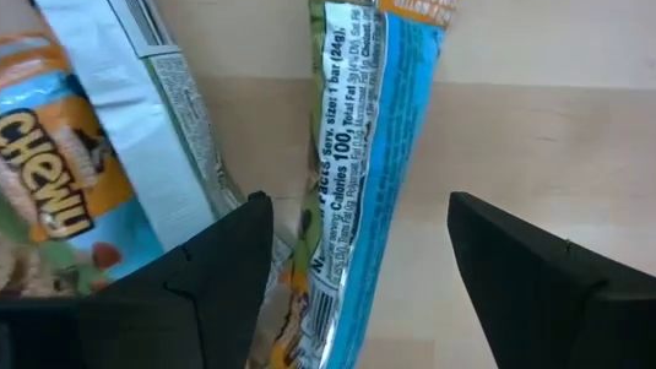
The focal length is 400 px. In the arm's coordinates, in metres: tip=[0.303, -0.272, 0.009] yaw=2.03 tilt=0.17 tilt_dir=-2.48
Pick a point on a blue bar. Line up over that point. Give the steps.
Blue bar: pixel (364, 150)
Where the gripper would land: (370, 213)
Gap right in the image ≈ -0.002 m
Gap up in the image ≈ 0.019 m
Image right, in the arm's axes = (cos(yaw), sin(yaw)) = (cos(2.03), sin(2.03)) = (-0.443, 0.896)
Image up, in the arm's axes = (-sin(yaw), cos(yaw)) = (-0.896, -0.443)
Move = gap right × image right + gap up × image up = -0.002 × (-0.443, 0.896) + 0.019 × (-0.896, -0.443) = (-0.016, -0.010) m
New position = tip + move = (0.303, -0.272) + (-0.016, -0.010) = (0.287, -0.282) m
Distance to move = √((-0.016)² + (-0.010)²) = 0.019 m
Lined up to begin with (within 0.02 m)? 0.019 < 0.02, so yes
